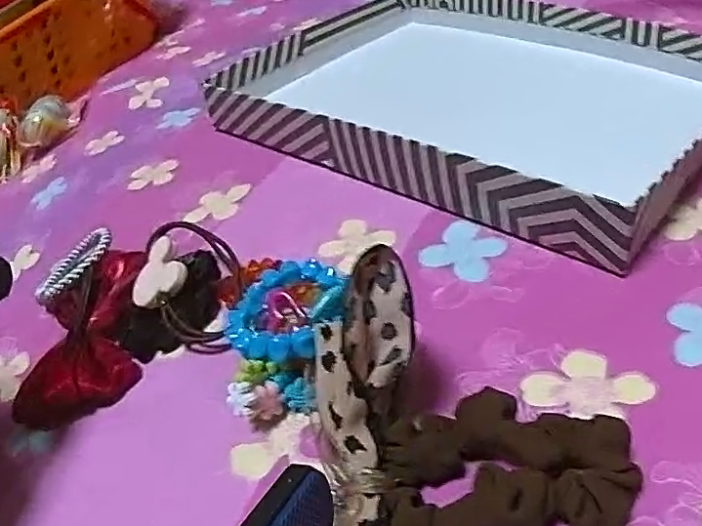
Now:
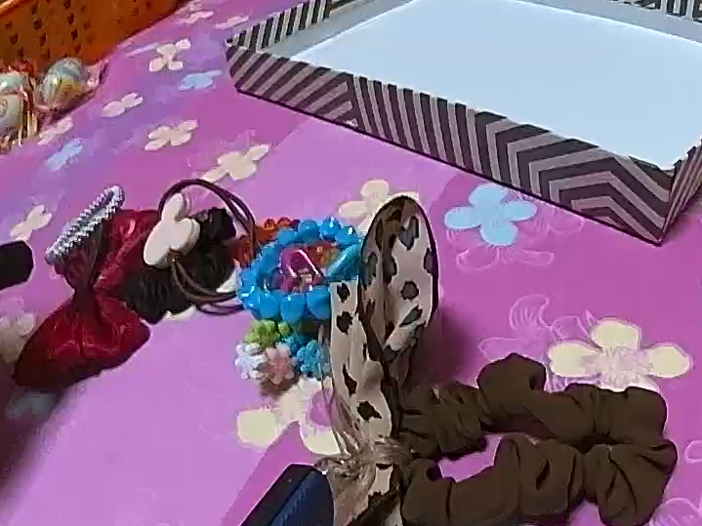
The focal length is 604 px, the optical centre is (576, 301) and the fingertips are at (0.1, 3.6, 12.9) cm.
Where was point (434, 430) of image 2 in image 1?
[415, 460]
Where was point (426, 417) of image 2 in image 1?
[407, 448]
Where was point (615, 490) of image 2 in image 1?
[585, 511]
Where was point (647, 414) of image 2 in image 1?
[613, 439]
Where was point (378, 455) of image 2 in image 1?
[365, 485]
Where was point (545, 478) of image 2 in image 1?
[519, 502]
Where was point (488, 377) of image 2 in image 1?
[465, 409]
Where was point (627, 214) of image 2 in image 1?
[592, 248]
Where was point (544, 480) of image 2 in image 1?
[519, 504]
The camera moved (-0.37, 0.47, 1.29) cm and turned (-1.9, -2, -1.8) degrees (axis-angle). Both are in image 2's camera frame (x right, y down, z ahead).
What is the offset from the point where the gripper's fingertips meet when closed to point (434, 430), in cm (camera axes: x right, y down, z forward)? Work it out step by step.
In image 1: (415, 460)
Lens distortion: small
With the camera's turn undone = (415, 460) rotated by (1.9, 2, 1.8) degrees = (434, 433)
Disparity in y = 433 - 430 = 3 px, too small to triangulate
Estimated depth ~ 16.5 cm
Right of the camera ~ -4.0 cm
Down from the camera ~ 3.7 cm
Offset = (right, down, depth) - fingertips = (-4.0, 3.7, 16.5) - (0.1, 3.6, 12.9) = (-4.1, 0.1, 3.6) cm
Would closing now pinch that exact spot? no
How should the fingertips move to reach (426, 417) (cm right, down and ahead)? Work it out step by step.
In image 1: (407, 448)
Lens distortion: small
With the camera's turn undone = (407, 448) rotated by (1.9, 2, 1.8) degrees = (427, 421)
Disparity in y = 421 - 417 = 4 px, too small to triangulate
Estimated depth ~ 16.6 cm
Right of the camera ~ -4.3 cm
Down from the camera ~ 3.3 cm
Offset = (right, down, depth) - fingertips = (-4.3, 3.3, 16.6) - (0.1, 3.6, 12.9) = (-4.4, -0.3, 3.7) cm
Would closing now pinch that exact spot? no
